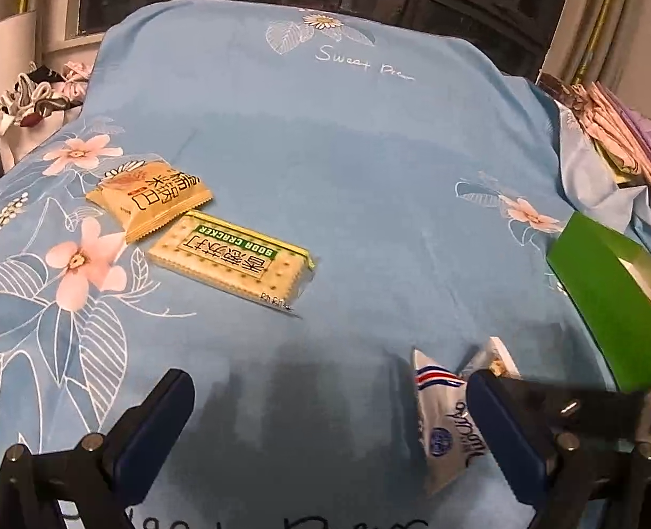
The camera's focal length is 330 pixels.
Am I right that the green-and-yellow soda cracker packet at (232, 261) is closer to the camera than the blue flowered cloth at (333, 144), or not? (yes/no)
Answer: yes
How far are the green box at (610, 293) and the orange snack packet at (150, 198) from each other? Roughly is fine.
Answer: 40 cm
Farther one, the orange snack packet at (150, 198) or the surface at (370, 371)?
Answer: the orange snack packet at (150, 198)
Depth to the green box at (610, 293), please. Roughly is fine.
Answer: 22 cm
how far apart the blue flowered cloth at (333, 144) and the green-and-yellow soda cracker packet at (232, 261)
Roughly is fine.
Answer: 28 cm
